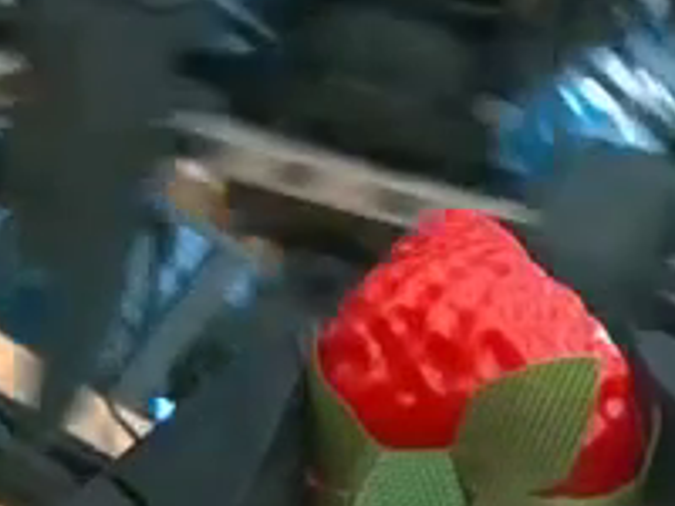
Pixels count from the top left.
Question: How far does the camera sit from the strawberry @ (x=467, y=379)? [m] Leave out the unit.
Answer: 0.092

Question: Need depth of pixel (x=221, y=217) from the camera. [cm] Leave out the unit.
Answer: 22.8

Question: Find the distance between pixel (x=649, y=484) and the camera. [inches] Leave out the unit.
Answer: 3.7

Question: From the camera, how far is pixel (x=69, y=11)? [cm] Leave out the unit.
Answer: 19.8

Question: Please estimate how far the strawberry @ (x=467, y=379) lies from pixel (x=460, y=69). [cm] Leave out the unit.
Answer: 13.0

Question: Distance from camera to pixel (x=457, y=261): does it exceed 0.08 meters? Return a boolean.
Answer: True

